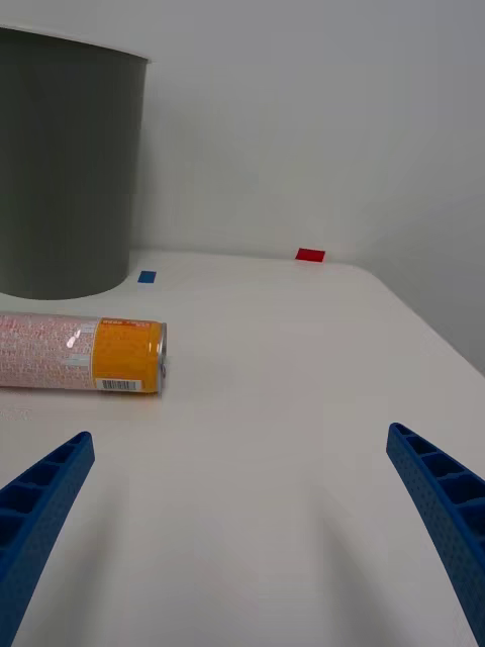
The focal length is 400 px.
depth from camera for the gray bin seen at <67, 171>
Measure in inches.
13.7 in
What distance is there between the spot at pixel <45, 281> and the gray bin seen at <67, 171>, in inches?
4.4 in
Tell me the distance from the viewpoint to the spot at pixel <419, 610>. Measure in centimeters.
18.6 cm
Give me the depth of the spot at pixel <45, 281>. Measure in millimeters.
396 mm
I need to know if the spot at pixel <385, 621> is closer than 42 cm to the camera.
yes
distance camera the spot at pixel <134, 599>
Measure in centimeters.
17.5 cm
